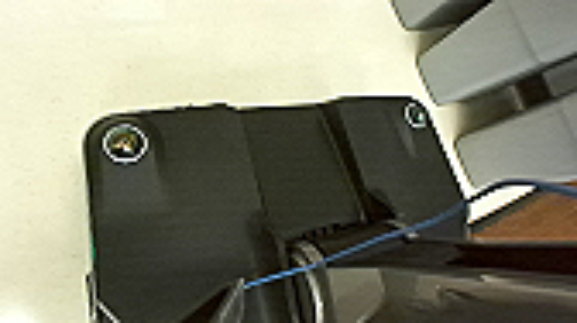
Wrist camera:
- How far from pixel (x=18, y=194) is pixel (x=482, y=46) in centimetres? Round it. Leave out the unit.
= 119
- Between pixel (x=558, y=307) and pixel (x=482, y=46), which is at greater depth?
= pixel (x=482, y=46)
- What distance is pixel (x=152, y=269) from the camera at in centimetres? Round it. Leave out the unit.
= 40
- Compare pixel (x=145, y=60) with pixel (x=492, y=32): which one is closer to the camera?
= pixel (x=145, y=60)
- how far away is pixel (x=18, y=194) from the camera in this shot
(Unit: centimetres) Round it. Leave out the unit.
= 61
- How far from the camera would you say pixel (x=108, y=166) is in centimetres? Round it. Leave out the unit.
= 41
